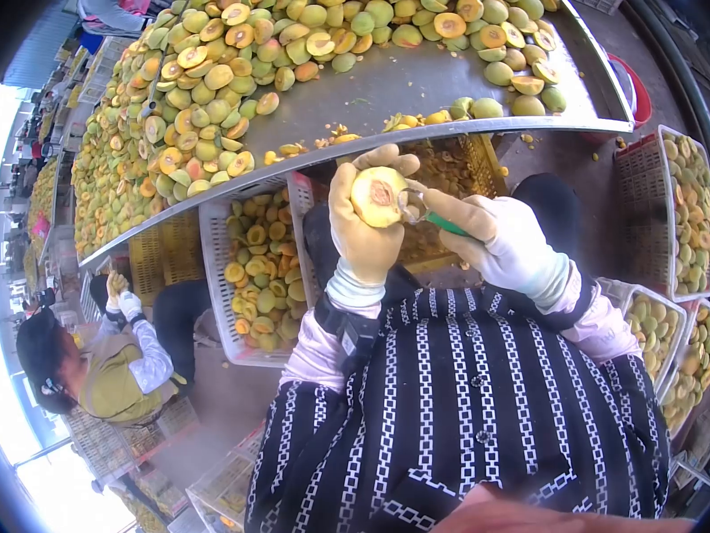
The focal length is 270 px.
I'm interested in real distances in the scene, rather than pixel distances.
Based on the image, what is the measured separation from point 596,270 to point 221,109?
1151 millimetres

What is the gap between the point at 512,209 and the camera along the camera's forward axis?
22.0 centimetres

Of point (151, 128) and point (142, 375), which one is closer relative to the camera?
point (151, 128)

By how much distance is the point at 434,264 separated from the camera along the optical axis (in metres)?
0.57

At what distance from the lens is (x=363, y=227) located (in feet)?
0.85

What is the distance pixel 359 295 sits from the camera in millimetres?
292

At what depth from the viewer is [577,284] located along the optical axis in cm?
20.6

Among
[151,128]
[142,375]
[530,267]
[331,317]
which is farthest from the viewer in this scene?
[142,375]

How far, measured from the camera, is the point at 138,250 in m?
1.04

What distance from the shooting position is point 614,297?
481 mm

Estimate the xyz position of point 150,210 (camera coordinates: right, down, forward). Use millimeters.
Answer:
(-614, -167, 630)

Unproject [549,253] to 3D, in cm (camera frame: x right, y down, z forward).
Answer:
(19.1, -1.3, 21.8)

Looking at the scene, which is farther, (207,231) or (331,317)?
(207,231)

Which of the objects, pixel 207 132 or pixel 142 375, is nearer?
pixel 207 132

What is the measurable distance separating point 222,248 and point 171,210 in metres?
0.29

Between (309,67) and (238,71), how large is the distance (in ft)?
0.53

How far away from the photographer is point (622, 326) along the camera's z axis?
7.66 inches

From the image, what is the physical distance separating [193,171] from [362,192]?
0.50 m

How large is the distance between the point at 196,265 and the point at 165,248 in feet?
0.74

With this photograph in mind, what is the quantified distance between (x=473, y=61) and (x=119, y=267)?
5.896 ft

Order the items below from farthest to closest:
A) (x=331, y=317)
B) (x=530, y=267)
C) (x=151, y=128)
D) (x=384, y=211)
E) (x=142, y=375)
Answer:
(x=142, y=375), (x=151, y=128), (x=331, y=317), (x=384, y=211), (x=530, y=267)

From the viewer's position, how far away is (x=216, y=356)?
3.894 feet

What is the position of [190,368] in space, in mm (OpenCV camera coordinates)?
(-651, 394, 873)
